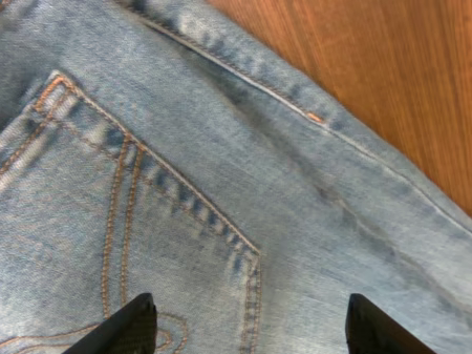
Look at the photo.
> which way to nudge the arm for the stitched back pocket @ (77, 242), left or right
The stitched back pocket @ (77, 242) lies to the gripper's left.
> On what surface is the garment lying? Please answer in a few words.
A brown wooden surface
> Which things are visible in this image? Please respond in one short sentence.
A pair of blue denim jeans, a brown wooden surface and two dark gripper fingers are visible.
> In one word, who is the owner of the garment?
Unknown
